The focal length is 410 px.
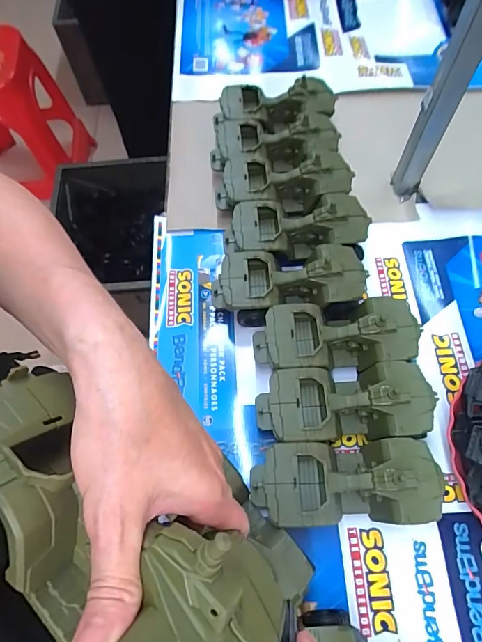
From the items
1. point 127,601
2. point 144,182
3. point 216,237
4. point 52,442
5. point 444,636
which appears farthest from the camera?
point 144,182

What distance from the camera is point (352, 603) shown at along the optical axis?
41.8 centimetres

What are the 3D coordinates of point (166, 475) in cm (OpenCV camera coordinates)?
(-3.2, 6.8, 17.9)

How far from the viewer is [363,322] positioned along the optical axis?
46.2 cm

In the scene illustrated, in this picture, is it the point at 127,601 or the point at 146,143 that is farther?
the point at 146,143

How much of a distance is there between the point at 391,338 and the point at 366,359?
0.038m

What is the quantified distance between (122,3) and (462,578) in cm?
110.5

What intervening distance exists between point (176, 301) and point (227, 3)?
0.709 meters

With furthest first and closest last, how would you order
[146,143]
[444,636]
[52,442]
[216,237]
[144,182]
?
1. [146,143]
2. [144,182]
3. [216,237]
4. [444,636]
5. [52,442]

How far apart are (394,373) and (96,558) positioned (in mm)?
362

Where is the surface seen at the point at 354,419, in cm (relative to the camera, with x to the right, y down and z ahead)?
(12.9, 11.2, 46.6)

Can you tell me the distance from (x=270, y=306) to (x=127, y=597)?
0.364 metres

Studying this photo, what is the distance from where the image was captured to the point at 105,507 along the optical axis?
16.5cm

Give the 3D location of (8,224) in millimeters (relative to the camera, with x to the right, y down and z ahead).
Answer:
(-133, -55, 234)

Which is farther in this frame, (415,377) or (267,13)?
(267,13)

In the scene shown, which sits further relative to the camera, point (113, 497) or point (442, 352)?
point (442, 352)

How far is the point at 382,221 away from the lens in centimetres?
60.4

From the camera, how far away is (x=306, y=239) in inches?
21.77

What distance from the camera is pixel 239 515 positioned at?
20.6 centimetres

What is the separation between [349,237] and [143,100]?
104.3cm

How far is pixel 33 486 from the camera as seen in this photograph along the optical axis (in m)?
0.173

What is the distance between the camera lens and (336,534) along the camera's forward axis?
0.447 metres

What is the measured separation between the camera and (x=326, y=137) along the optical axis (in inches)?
23.53
